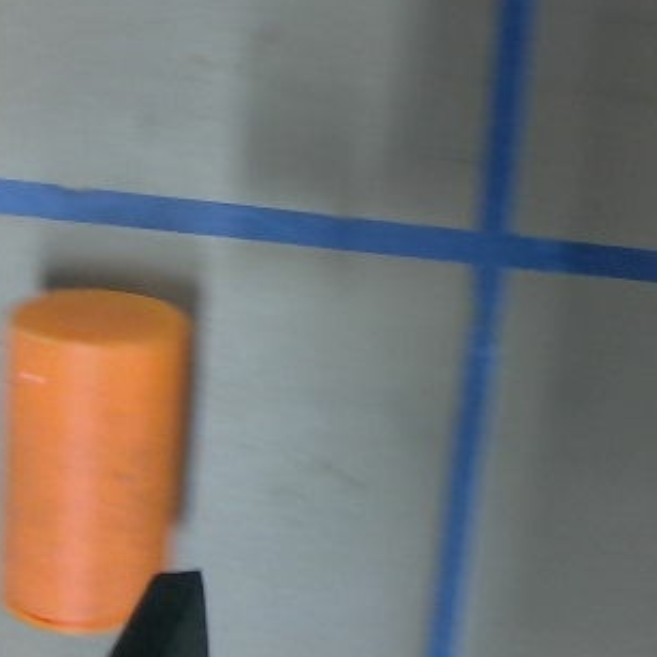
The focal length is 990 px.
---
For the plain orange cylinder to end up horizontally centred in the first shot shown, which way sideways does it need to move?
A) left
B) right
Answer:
B
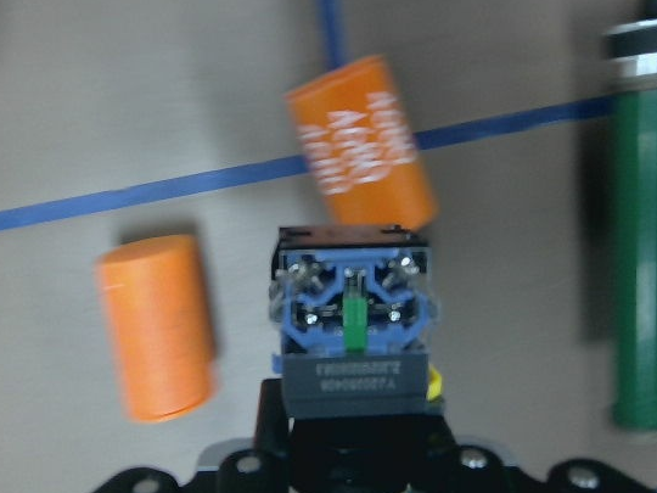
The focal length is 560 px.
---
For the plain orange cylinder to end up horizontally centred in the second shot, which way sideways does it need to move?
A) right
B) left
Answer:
A
